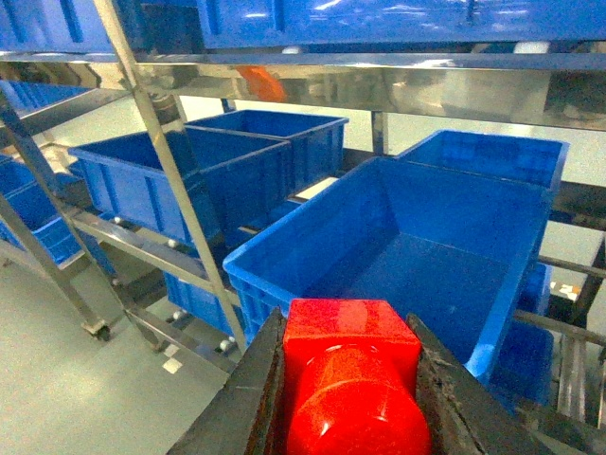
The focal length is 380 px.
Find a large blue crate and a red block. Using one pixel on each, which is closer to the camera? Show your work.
Large blue crate: pixel (428, 239), depth ≈ 79.9 cm
Red block: pixel (352, 353), depth ≈ 8.1 cm
Comparison: 8.1 < 79.9
Answer: red block
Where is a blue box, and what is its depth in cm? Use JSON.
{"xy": [244, 168], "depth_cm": 88.6}
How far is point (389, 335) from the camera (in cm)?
8.5
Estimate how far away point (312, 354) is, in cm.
8.4
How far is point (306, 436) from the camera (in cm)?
6.8
